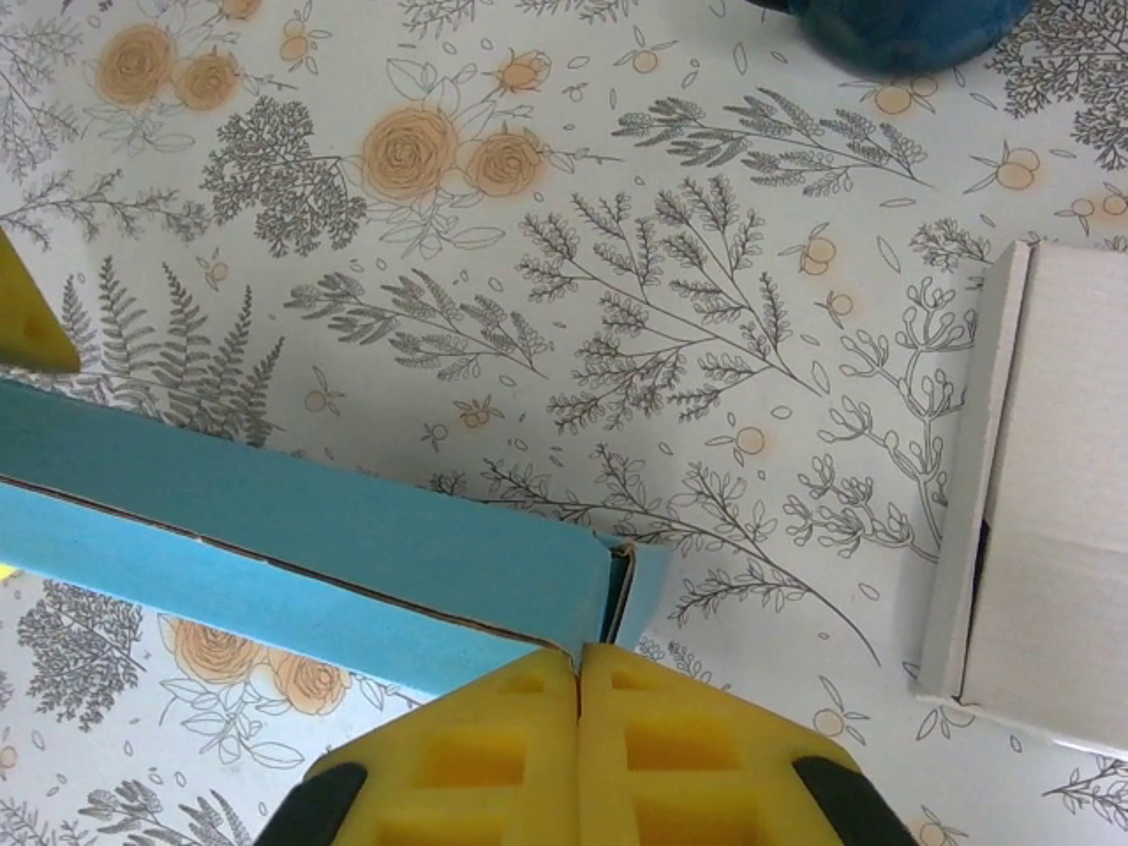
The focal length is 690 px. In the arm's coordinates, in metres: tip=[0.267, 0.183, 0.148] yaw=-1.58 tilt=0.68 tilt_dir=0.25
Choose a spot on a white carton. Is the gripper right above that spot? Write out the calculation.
White carton: at (1058, 512)
Going straight down, the gripper lands at: (656, 618)
Offset right in the picture ~ 0.109 m
Offset up in the picture ~ 0.028 m
Picture right, in the arm's axes = (cos(yaw), sin(yaw)) = (cos(-1.58), sin(-1.58)) = (-0.009, -1.000)
Picture up, in the arm's axes = (-sin(yaw), cos(yaw)) = (1.000, -0.009)
Move = offset right * picture right + offset up * picture up = 0.109 * (-0.009, -1.000) + 0.028 * (1.000, -0.009) = (0.027, -0.109) m
Goal = tip + move = (0.267, 0.183) + (0.027, -0.109) = (0.294, 0.074) m
Distance to move = sqrt(0.027**2 + (-0.109)**2) = 0.112 m
Lined up (within 0.02 m)? 0.112 >= 0.02, so no
